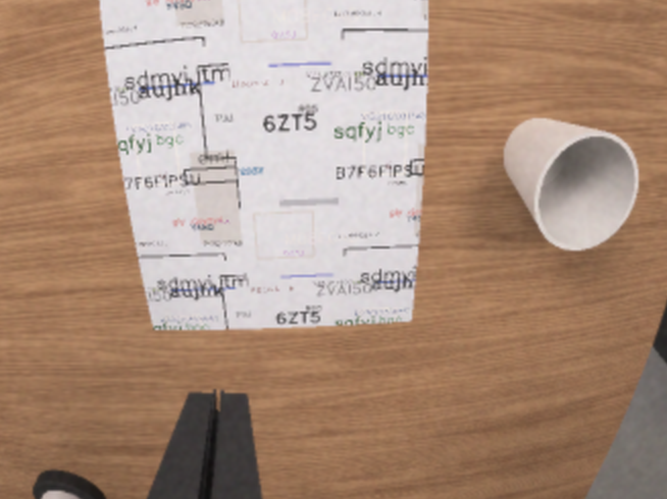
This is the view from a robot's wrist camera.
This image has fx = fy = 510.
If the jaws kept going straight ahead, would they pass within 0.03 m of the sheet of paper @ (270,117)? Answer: yes
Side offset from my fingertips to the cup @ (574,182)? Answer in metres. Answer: right: 0.23 m
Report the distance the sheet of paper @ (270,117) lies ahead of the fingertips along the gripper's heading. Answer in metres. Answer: 0.25 m
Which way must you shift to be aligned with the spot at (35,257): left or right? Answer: left
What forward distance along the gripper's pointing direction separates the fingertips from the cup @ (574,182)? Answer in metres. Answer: 0.22 m
